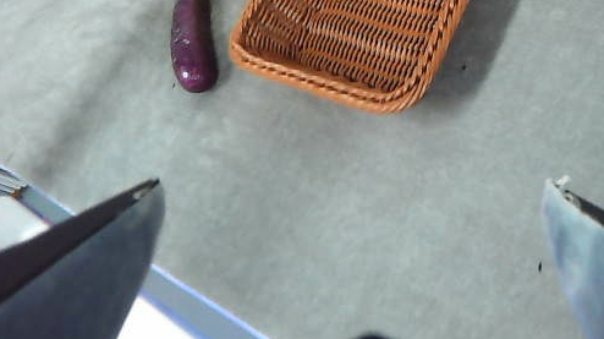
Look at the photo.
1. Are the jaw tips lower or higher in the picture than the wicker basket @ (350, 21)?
Lower
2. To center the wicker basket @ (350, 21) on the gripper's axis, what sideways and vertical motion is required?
Left 0.014 meters, then down 0.056 meters
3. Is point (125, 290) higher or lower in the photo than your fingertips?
Lower
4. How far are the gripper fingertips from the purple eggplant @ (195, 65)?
0.426 meters
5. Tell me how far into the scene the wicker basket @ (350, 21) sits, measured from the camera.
0.515 meters
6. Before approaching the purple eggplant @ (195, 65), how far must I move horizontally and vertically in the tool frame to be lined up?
Left 0.162 meters, then down 0.098 meters
